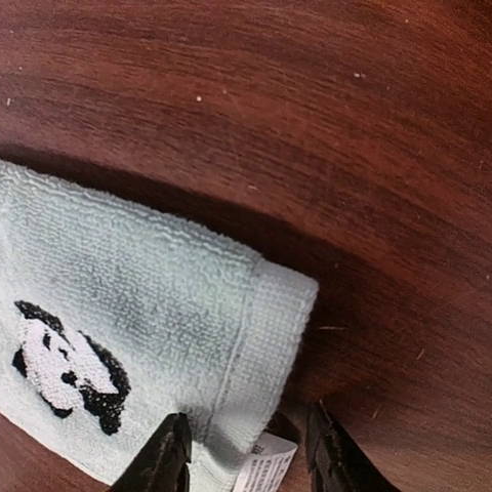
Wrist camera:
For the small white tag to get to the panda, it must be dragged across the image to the left.
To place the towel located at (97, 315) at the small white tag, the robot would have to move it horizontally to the right in the image.
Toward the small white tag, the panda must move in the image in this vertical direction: down.
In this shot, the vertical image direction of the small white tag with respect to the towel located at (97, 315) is down.
